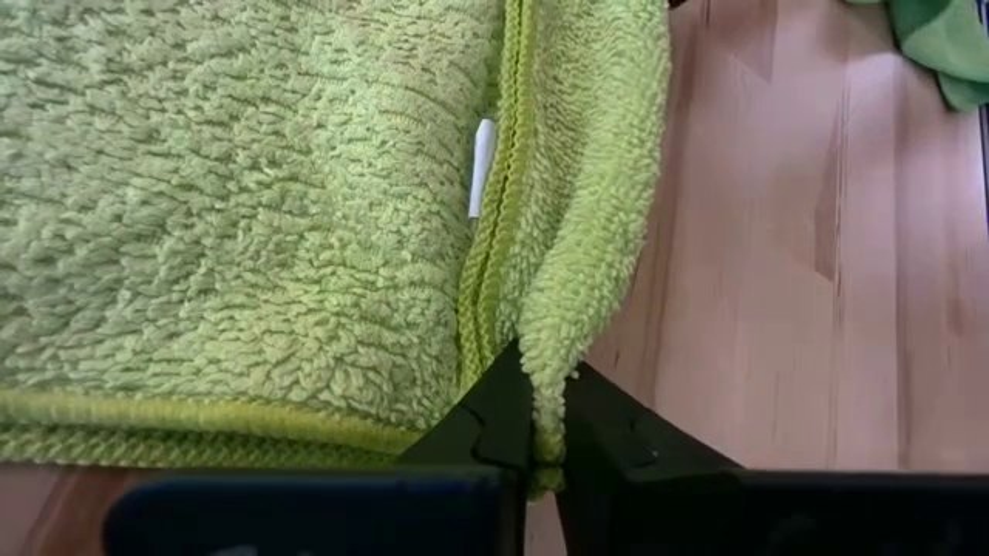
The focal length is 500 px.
the green towel seen at <266, 301> left/right from fingers = 2.1 inches to the left
the small white tag seen at <486, 139> lateral side relative to the gripper = Left
the small white tag seen at <486, 139> along-axis offset from the jaw tips = 1.1 inches
